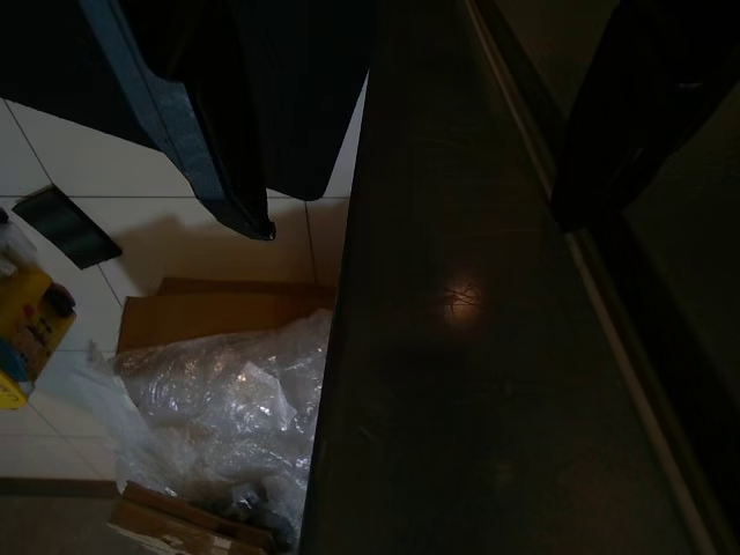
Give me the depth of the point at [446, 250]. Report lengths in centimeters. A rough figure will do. approximately 11 cm
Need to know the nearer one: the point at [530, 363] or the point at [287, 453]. the point at [530, 363]
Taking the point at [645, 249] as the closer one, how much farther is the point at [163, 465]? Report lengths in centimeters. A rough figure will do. approximately 71 cm
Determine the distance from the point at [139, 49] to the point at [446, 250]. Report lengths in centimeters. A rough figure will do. approximately 7 cm
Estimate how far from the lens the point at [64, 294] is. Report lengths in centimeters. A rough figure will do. approximately 105 cm
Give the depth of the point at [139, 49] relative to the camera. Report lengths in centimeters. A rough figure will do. approximately 6 cm
